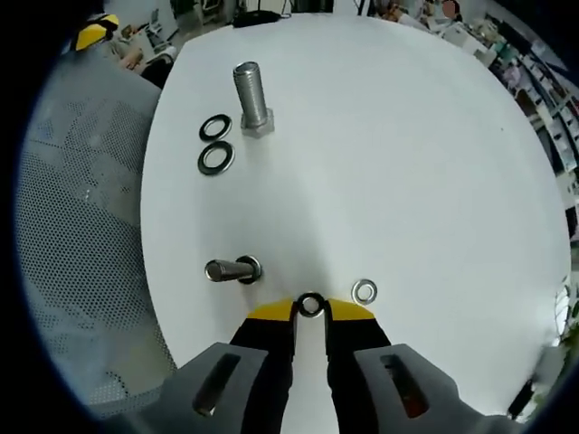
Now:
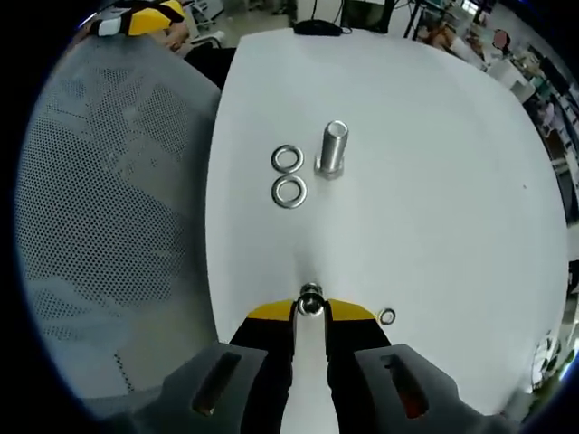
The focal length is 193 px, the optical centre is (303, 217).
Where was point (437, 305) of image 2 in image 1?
[433, 266]
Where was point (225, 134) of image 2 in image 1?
[160, 123]
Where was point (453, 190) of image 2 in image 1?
[418, 130]
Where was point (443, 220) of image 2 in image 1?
[414, 161]
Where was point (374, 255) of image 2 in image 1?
[328, 211]
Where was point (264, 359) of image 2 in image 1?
on the gripper
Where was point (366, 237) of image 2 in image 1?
[313, 190]
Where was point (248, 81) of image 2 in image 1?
[185, 75]
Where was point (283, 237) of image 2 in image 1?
[212, 208]
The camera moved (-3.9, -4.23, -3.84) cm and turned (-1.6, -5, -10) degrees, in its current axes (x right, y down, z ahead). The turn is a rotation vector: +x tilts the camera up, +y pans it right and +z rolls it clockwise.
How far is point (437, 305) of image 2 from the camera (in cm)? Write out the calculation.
Same point in image 1: (433, 266)
Lens distortion: too large to triangulate
Depth by eye ≈ 16.5 cm
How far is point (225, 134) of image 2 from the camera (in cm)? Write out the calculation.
Same point in image 1: (160, 123)
Lens distortion: too large to triangulate
Depth by eye ≈ 21.8 cm
